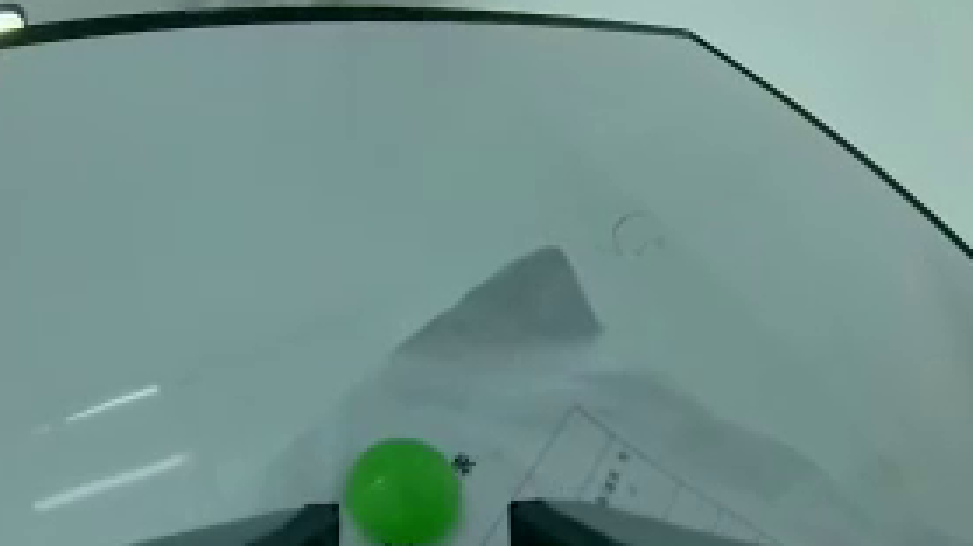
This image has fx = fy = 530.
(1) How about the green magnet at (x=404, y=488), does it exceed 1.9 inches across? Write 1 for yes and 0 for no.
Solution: 0
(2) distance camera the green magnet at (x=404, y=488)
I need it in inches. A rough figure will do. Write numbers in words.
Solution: Five inches
